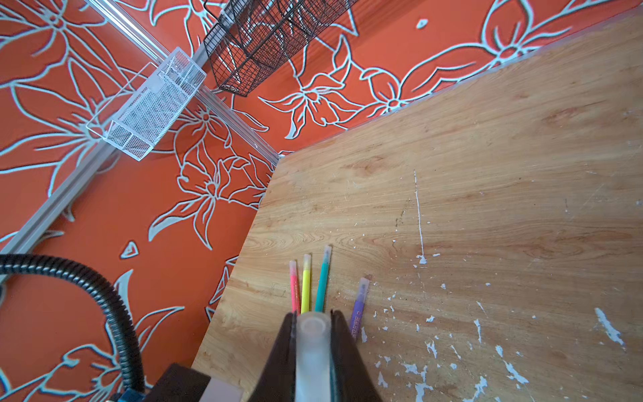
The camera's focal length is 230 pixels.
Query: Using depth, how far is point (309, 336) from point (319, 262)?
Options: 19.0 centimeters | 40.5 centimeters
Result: 40.5 centimeters
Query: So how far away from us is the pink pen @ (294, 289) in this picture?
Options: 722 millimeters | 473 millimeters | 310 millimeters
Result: 473 millimeters
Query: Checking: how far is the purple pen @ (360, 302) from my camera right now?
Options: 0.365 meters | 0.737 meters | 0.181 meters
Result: 0.365 meters
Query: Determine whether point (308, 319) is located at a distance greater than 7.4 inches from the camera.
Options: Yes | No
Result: No
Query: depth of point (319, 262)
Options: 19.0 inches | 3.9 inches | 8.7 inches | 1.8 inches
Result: 19.0 inches
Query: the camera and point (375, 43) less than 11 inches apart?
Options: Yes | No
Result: No
